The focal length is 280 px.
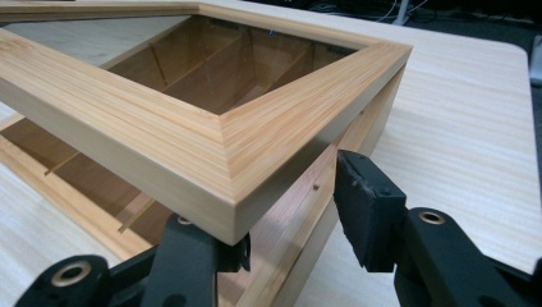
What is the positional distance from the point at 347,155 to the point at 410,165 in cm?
18.4

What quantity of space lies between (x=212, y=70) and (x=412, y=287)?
23.2 cm

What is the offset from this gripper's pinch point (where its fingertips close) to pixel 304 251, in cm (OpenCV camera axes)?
(0.7, 3.9, 1.5)

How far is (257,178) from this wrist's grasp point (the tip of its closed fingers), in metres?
0.050

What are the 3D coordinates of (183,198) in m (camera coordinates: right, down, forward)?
(-0.021, 0.011, 0.066)

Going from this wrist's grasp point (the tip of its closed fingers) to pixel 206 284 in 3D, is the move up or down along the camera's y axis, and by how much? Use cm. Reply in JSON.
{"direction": "down", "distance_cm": 1.7}

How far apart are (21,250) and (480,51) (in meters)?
0.543

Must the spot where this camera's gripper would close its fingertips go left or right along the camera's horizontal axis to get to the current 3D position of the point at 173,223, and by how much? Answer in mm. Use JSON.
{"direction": "left", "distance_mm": 33}

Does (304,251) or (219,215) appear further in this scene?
(304,251)

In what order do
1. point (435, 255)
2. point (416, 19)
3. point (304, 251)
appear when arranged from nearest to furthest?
point (435, 255), point (304, 251), point (416, 19)

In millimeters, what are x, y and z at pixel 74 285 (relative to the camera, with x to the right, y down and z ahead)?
(-36, 24, 51)

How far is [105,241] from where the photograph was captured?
0.429 ft

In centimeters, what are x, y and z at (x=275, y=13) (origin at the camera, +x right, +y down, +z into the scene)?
(0.9, -25.1, 49.7)

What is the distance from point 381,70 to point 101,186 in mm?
204

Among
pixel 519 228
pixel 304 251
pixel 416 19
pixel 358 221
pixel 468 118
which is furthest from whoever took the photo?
pixel 416 19

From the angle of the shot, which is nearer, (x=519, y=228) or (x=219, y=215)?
(x=219, y=215)

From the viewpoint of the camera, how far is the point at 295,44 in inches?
10.34

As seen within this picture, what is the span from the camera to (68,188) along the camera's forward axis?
0.501 ft

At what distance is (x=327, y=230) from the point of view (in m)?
0.181

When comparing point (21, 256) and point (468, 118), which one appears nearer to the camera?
point (21, 256)

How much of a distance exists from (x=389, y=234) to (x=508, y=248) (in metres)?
0.187

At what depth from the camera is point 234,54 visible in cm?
26.9

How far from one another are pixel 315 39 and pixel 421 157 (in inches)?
5.72

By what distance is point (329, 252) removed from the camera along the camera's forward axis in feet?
0.649

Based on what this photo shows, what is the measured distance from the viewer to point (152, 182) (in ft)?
0.232

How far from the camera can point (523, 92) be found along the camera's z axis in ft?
1.018

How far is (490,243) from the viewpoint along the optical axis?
19.8cm
